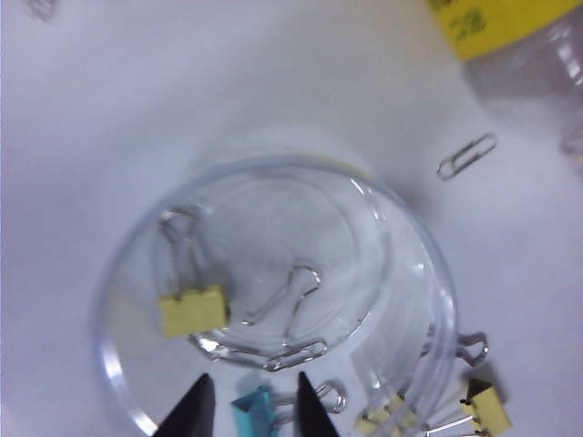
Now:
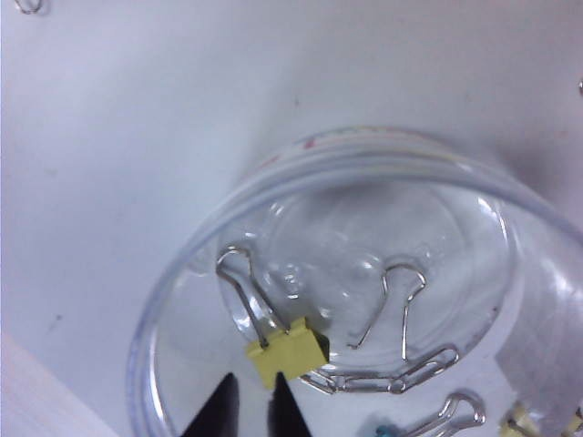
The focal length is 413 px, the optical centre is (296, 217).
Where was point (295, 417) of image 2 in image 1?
on the gripper
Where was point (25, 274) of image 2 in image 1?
out of view
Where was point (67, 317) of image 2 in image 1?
out of view
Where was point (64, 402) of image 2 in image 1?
out of view
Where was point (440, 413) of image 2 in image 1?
hidden
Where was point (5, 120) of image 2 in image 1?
out of view
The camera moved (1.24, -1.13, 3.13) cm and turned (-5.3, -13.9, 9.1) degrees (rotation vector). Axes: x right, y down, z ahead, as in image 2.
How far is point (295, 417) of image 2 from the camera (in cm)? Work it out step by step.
Same point in image 1: it moves with the camera, so can't triangulate
Depth by eye ≈ 8.0 cm
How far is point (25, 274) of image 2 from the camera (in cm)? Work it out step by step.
Same point in image 1: out of view, so can't triangulate
Depth by eye ≈ 15.4 cm
